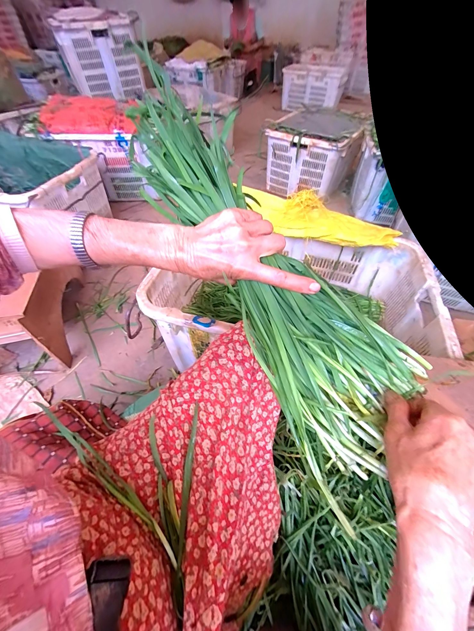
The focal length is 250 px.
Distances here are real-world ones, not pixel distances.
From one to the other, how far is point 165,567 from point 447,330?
25.24 inches

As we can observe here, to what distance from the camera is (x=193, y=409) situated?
14.76 inches

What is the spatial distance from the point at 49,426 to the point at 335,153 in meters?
1.621

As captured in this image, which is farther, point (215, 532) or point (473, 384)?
point (473, 384)

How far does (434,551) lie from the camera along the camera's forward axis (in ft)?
0.526

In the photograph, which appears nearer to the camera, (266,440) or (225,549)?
(225,549)

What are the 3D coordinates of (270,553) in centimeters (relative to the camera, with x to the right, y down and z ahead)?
(5.8, 40.8, 43.0)

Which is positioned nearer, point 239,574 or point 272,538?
point 239,574

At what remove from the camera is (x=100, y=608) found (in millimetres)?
210

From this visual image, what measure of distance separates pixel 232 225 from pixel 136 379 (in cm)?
72.2

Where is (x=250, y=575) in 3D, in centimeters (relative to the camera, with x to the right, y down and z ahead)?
(2.2, 42.2, 40.8)

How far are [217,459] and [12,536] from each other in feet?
0.692

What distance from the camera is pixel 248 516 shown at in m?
0.421

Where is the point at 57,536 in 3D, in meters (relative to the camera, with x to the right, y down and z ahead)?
(-0.147, 0.181, 0.206)

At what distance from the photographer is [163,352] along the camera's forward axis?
89.0 cm

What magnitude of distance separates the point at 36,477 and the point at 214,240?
0.911 feet

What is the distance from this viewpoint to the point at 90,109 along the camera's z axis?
1224mm

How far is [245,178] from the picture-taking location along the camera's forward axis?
1.831 metres

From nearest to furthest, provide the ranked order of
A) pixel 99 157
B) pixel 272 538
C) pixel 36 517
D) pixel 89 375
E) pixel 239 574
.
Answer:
pixel 36 517, pixel 239 574, pixel 272 538, pixel 89 375, pixel 99 157

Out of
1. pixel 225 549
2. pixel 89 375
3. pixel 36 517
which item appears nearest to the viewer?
pixel 36 517

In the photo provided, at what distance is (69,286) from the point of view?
109.1 cm

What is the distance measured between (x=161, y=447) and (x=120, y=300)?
2.663ft

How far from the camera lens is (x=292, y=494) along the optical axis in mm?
480
